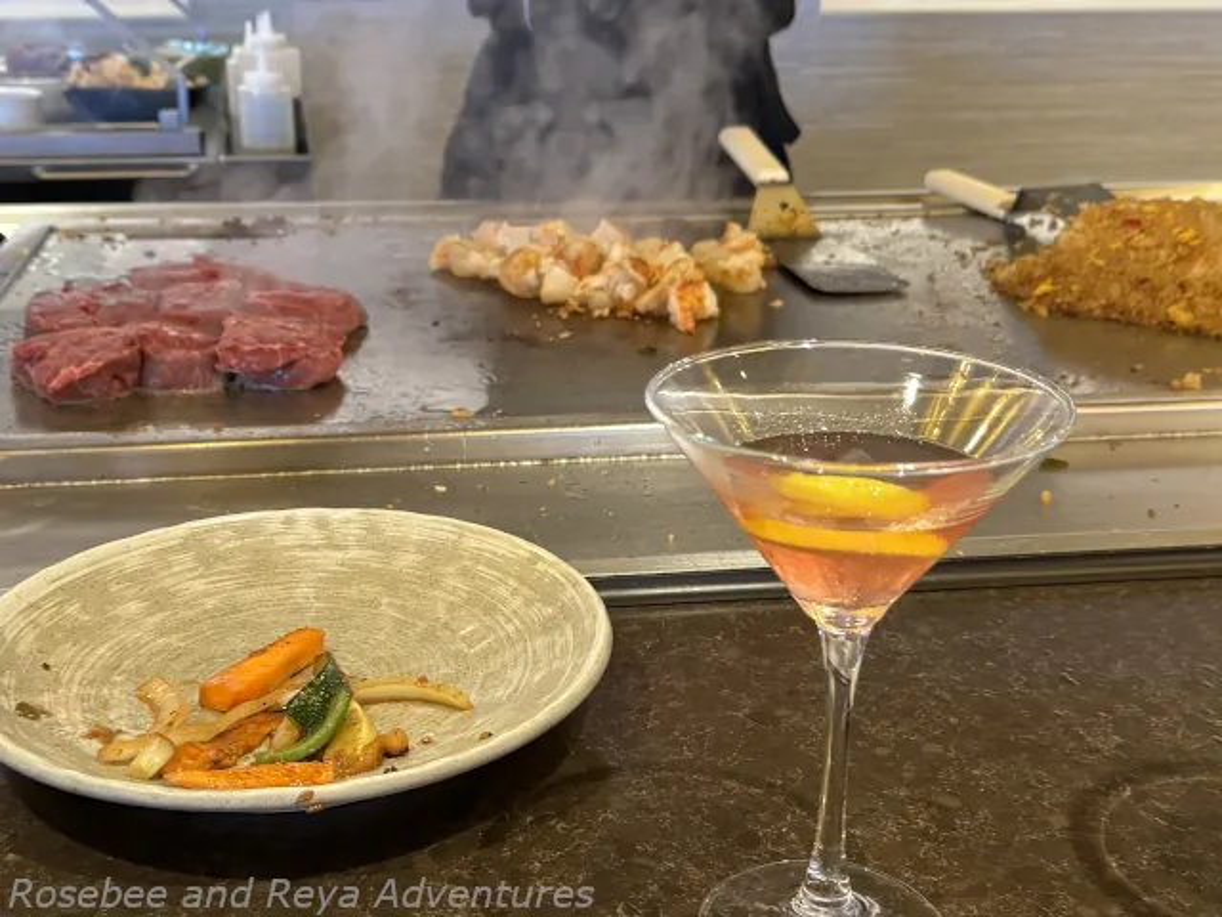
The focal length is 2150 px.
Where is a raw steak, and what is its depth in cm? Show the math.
Location: (79, 363)
Endpoints: (12, 367), (138, 362)
Size in pixels = √((138 - 12)² + (367 - 362)²) = 126 px
Actual size ≈ 6.7 cm
Distance = focal length · actual size / size in pixels = 2150 · 6.7 / 126 = 114.3 cm
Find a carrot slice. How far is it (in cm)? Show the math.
Location: (256, 776)
Endpoints: (167, 780), (335, 772)
Size in pixels = √((335 - 167)² + (780 - 772)²) = 168 px
Actual size ≈ 6.2 cm
Distance = focal length · actual size / size in pixels = 2150 · 6.2 / 168 = 79.3 cm
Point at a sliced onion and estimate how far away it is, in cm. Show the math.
Location: (235, 715)
Endpoints: (172, 742), (306, 681)
Size in pixels = √((306 - 172)² + (742 - 681)²) = 147 px
Actual size ≈ 5.6 cm
Distance = focal length · actual size / size in pixels = 2150 · 5.6 / 147 = 81.9 cm
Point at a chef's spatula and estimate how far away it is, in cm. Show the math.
Location: (800, 226)
Endpoints: (718, 136), (860, 295)
Size in pixels = √((860 - 718)² + (295 - 136)²) = 213 px
Actual size ≈ 14.4 cm
Distance = focal length · actual size / size in pixels = 2150 · 14.4 / 213 = 145.4 cm
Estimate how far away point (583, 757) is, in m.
0.84
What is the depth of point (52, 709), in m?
0.83
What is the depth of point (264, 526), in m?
0.93
